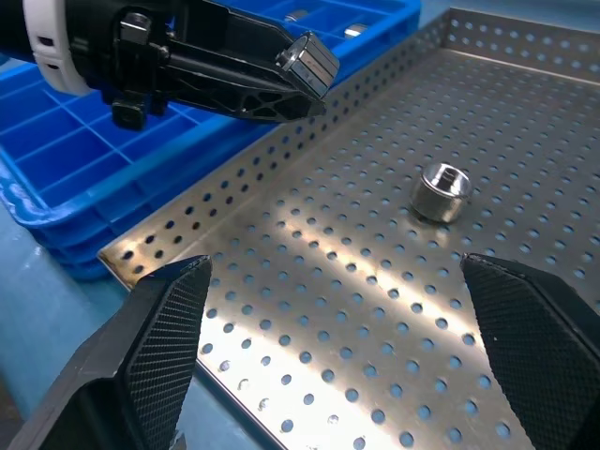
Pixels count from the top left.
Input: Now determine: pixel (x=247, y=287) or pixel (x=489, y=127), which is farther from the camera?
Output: pixel (x=489, y=127)
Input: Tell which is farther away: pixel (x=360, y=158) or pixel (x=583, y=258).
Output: pixel (x=360, y=158)
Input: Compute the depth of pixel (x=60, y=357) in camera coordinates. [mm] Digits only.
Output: 215
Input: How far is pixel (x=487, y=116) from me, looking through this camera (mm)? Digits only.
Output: 346
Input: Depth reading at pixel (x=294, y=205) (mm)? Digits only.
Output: 278
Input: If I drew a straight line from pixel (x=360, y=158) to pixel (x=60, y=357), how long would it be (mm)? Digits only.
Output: 253
